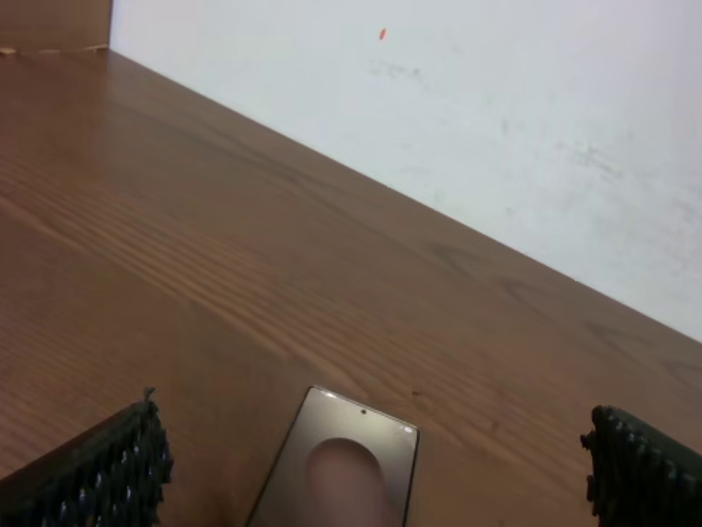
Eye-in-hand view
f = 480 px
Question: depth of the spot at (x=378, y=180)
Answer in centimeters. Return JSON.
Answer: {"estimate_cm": 62.9}

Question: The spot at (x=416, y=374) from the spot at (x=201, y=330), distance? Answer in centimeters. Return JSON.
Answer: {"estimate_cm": 15.7}

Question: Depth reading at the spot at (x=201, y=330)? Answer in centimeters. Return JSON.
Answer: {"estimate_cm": 32.3}

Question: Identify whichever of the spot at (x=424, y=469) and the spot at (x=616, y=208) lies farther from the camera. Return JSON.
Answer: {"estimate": "spot at (x=616, y=208)"}

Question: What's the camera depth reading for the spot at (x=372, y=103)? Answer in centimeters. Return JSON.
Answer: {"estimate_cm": 58.9}

